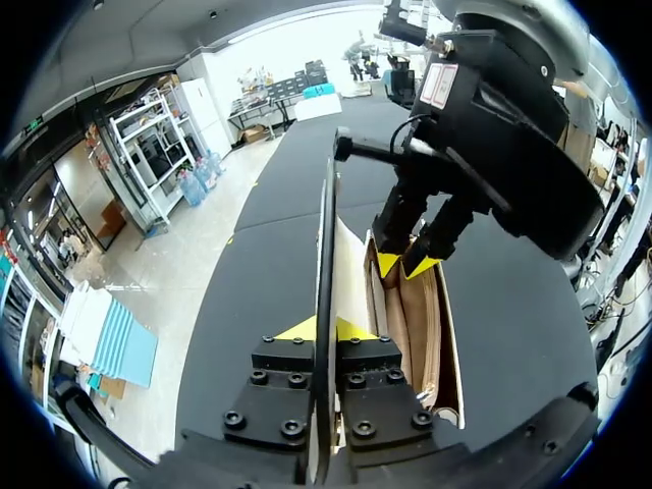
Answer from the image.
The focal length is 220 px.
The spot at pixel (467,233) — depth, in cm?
33.5

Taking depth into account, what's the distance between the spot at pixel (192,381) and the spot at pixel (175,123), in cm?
419.9

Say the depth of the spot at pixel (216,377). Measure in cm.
25.5

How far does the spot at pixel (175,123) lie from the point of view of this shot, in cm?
272.0

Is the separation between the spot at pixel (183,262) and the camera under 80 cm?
No.

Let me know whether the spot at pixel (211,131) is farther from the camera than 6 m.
No.

